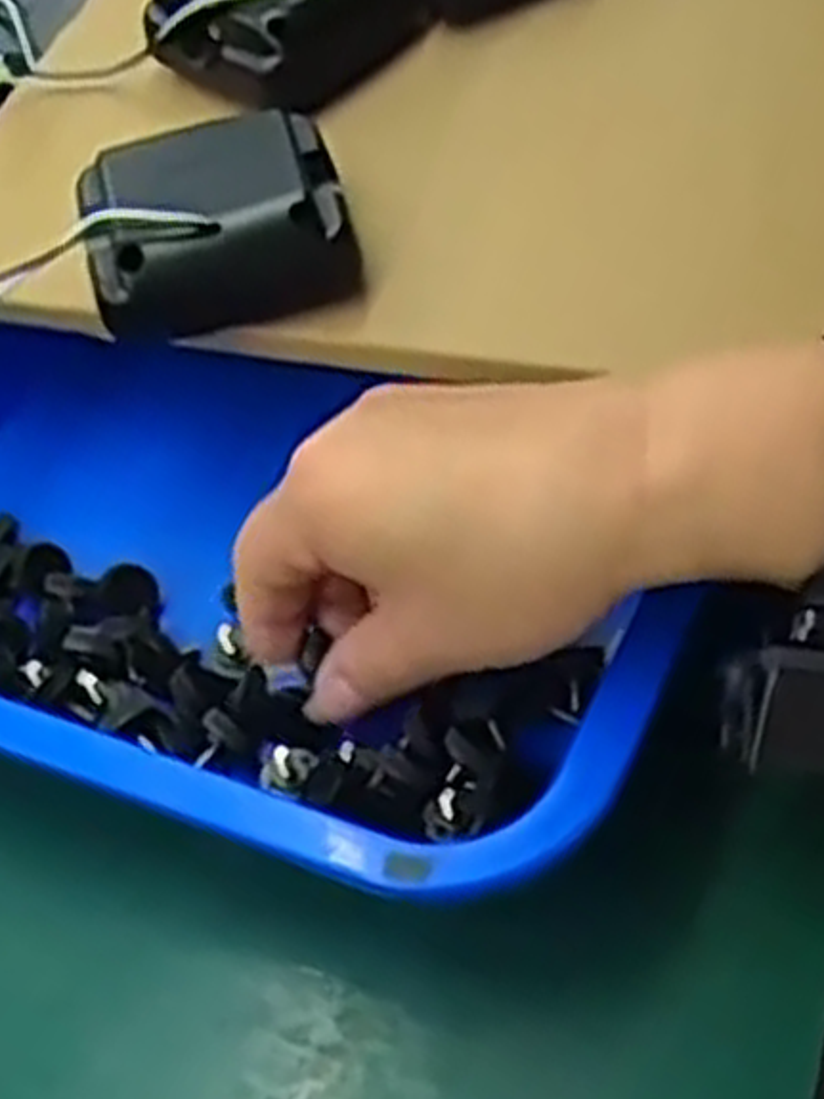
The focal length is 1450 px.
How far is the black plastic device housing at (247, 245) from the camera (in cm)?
39.8
